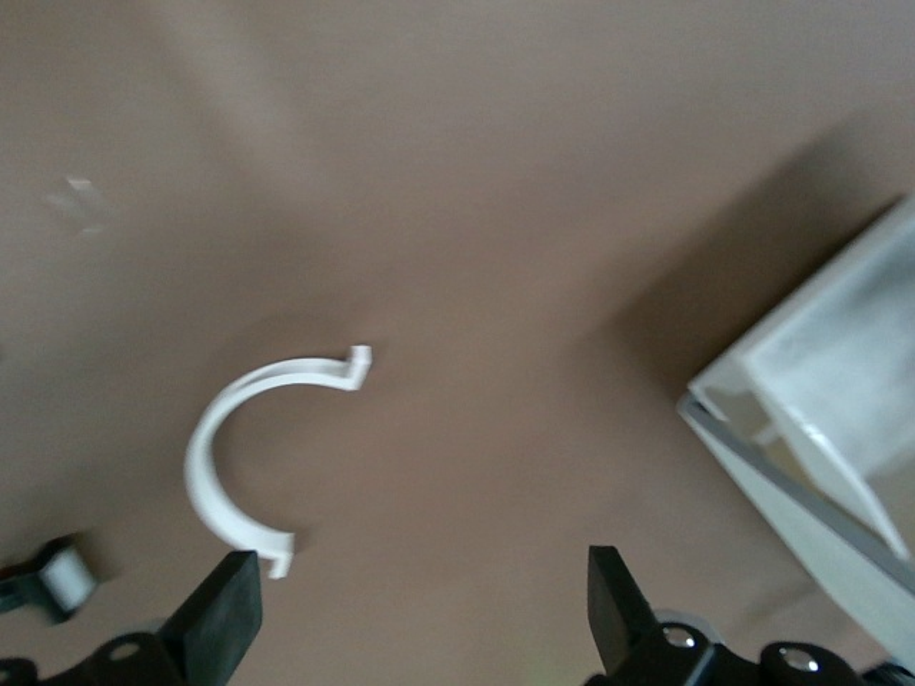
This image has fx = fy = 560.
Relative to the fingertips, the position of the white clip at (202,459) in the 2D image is higher.
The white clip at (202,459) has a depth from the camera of 39.5 cm.
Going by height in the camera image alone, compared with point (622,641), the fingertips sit higher.
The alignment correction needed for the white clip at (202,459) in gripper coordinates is 17.6 cm to the left and 3.7 cm down.
